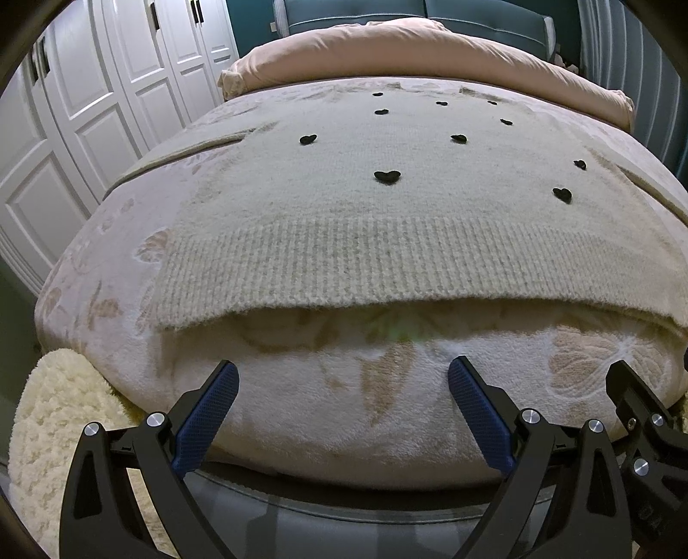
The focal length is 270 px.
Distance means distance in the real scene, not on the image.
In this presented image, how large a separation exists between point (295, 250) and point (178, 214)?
0.424 ft

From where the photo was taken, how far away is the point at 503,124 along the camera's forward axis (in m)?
0.266

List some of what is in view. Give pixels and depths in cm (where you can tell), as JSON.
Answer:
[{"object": "pink duvet", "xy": [409, 56]}, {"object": "pale floral blanket", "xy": [366, 408], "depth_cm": 10.6}, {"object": "cream knit sweater", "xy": [387, 214], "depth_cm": 15.2}]

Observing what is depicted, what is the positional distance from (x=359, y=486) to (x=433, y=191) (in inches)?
7.12

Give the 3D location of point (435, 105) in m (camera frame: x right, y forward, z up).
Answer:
(0.137, 0.321, 0.282)

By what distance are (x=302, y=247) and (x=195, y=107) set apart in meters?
1.662

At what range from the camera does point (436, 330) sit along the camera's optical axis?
0.119 m

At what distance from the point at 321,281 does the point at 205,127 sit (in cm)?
51.4

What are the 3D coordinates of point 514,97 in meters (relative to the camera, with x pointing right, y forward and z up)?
(0.439, 0.451, 0.497)

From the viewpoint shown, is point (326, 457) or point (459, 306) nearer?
point (326, 457)

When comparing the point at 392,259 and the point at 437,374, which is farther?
the point at 392,259

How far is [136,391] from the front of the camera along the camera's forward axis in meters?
0.115

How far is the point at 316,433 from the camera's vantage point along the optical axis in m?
0.103

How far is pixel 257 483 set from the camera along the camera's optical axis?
0.102m

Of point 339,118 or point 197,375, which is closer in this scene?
point 197,375

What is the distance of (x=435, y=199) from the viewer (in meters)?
0.160

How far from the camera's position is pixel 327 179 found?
18.8 cm

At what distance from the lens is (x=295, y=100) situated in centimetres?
43.9
